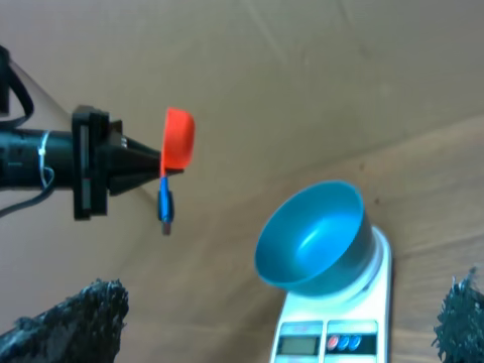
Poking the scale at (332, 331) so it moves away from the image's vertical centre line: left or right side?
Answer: left
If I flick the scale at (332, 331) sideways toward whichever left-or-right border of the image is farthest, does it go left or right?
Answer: left
